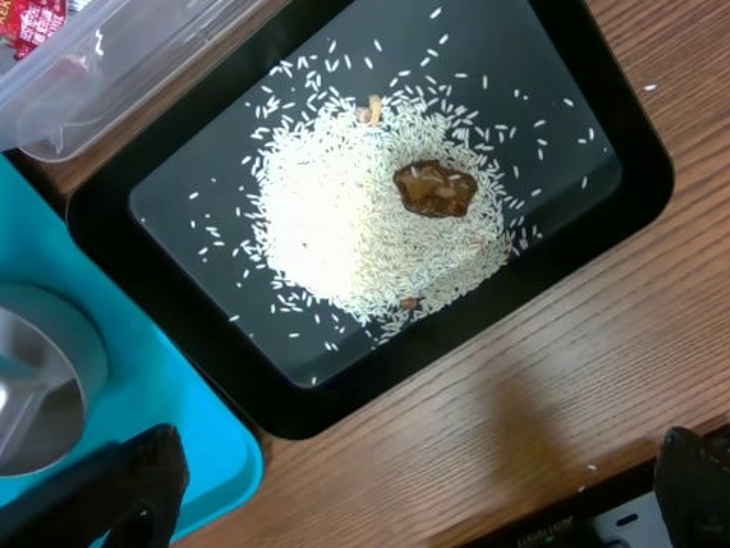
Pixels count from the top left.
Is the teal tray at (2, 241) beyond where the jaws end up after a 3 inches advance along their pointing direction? yes
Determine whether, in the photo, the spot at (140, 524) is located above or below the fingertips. below
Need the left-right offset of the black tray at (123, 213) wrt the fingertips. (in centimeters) left: 17.3 centimeters
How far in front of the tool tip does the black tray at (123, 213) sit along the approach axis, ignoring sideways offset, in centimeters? 20.1 centimeters
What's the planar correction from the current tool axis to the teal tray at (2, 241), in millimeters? left: 251 millimeters / down: 33 millimeters
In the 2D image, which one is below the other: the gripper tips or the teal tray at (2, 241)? the gripper tips
